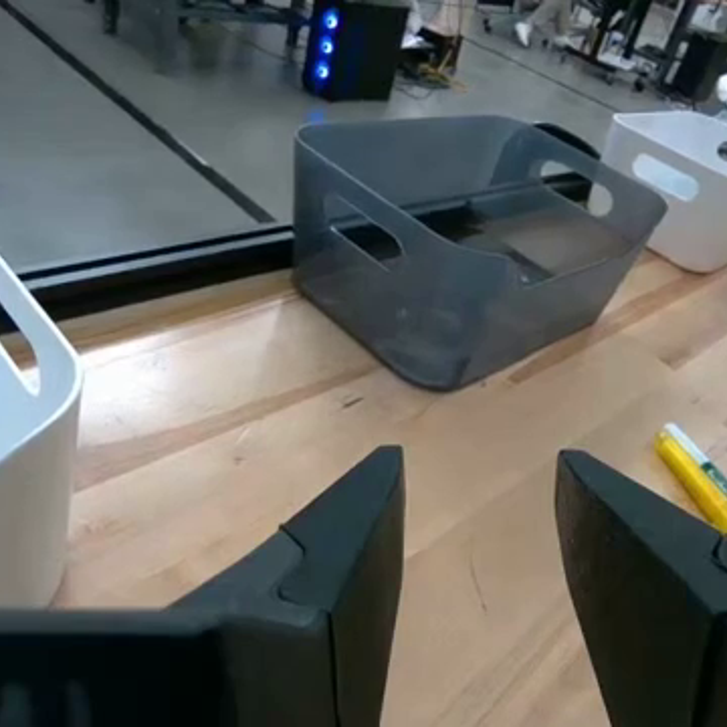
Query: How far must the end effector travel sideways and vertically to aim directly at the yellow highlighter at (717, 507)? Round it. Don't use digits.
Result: Twelve centimetres right, eleven centimetres down
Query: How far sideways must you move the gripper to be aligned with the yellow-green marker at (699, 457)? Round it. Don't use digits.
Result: Twelve centimetres right
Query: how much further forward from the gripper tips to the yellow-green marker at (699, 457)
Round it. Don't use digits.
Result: Nineteen centimetres
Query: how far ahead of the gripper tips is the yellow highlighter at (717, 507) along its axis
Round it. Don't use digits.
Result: Sixteen centimetres
